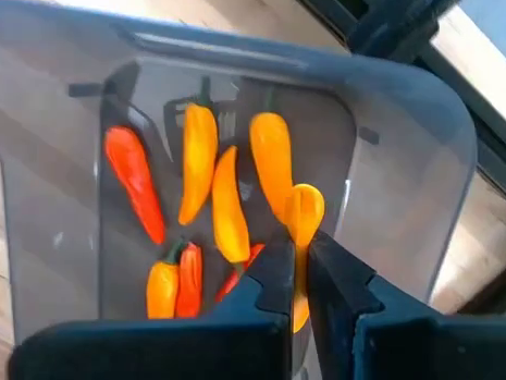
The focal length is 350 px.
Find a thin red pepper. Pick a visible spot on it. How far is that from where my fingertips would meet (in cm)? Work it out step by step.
Where the fingertips would meet: pixel (306, 245), depth: about 10.9 cm
Thin red pepper: pixel (126, 156), depth: about 15.9 cm
Forward = object depth - fingertip depth = 15.9 - 10.9 = 5.0 cm
Right of the fingertips: about -7.6 cm
Down from the fingertips: about -3.2 cm
Distance = sqrt(forward^2 + right^2 + down^2) = sqrt(5.0^2 + (-7.6)^2 + (-3.2)^2) = 9.6 cm
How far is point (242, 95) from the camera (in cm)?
16.3
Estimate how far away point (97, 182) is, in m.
0.17
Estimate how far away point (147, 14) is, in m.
0.15
